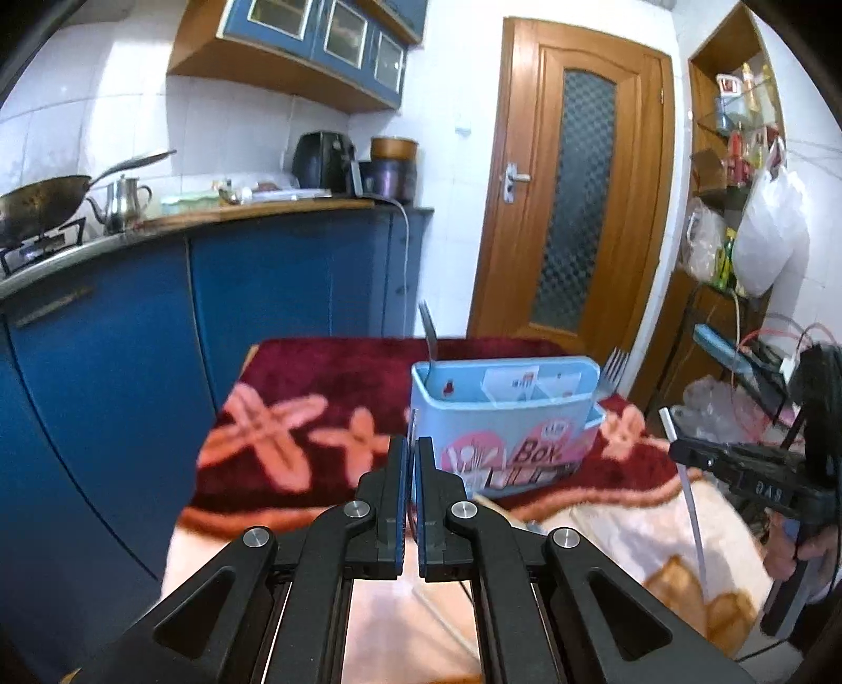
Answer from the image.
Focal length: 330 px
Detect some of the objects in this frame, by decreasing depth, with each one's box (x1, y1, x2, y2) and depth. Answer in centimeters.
- blue kitchen cabinet: [382, 212, 428, 337]; 141.4 cm
- brown wooden door: [469, 19, 674, 361]; 112.8 cm
- blue kitchen cabinet: [325, 211, 391, 337]; 102.5 cm
- black air fryer: [292, 131, 354, 194]; 96.8 cm
- blue kitchen cabinet: [191, 212, 346, 409]; 65.1 cm
- light blue plastic box: [411, 357, 605, 498]; 24.0 cm

